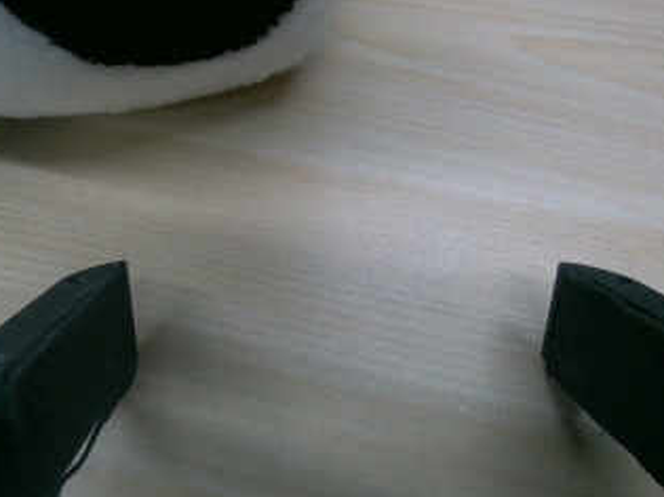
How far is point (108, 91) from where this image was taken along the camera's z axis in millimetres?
90

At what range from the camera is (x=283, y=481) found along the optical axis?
0.088 m

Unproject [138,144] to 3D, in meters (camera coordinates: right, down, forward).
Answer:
(-0.054, -0.029, 0.124)

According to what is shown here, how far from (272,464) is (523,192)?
0.091 metres

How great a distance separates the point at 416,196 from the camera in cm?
12.1

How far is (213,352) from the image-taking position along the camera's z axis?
0.098 meters

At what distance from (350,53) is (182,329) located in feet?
0.327

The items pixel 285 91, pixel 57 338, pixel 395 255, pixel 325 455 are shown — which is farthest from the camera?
pixel 285 91

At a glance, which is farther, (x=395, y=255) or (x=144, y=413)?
(x=395, y=255)

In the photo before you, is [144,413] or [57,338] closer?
[57,338]

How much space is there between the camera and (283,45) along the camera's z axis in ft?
0.338

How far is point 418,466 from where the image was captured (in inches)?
3.57

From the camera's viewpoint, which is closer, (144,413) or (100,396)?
(100,396)

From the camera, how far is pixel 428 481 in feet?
0.294

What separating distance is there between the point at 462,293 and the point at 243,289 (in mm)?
51

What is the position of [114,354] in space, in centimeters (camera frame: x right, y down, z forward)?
(-3.6, 1.8, 7.3)

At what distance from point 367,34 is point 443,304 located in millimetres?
94

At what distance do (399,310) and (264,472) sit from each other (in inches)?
1.76

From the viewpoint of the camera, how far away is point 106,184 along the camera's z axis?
0.384ft

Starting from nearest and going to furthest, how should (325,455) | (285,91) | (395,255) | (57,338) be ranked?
1. (57,338)
2. (325,455)
3. (395,255)
4. (285,91)

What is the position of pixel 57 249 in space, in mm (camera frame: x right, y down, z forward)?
(-67, 0, 107)

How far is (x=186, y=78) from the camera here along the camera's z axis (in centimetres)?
9.7

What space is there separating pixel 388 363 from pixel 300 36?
7.6 cm
